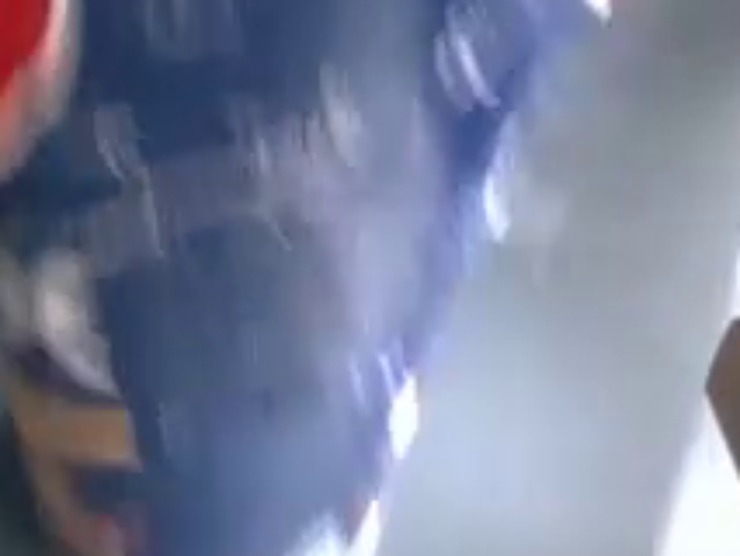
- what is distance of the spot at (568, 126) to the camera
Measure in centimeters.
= 27.2
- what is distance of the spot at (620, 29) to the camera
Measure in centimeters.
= 29.1
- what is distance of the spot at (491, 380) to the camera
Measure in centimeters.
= 23.3
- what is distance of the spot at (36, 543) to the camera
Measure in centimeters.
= 19.8
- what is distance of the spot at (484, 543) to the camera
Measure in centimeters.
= 21.3
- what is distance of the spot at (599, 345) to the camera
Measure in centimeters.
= 24.2
